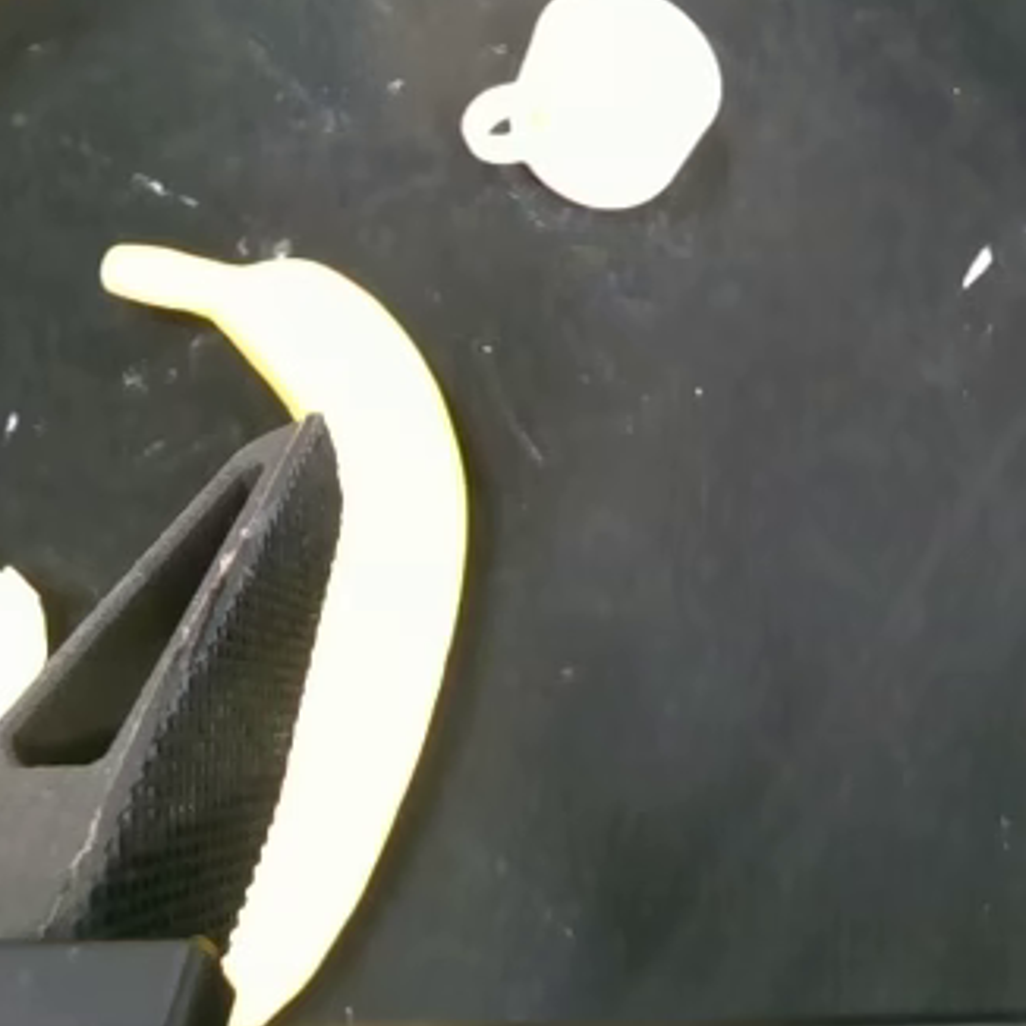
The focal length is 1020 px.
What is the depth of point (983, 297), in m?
0.35
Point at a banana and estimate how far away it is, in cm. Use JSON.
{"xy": [297, 316], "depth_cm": 24.5}
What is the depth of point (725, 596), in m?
0.28
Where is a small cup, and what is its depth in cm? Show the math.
Pixel: (605, 111)
Edge pixels: (542, 179), (675, 7)
Span in pixels = √((675 − 542)² + (179 − 7)²) = 217 px
True span ≈ 6.3 cm
Distance from the camera = focal length × true span / span in pixels = 1020 × 6.3 / 217 = 29.6 cm
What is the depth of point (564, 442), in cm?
28.4
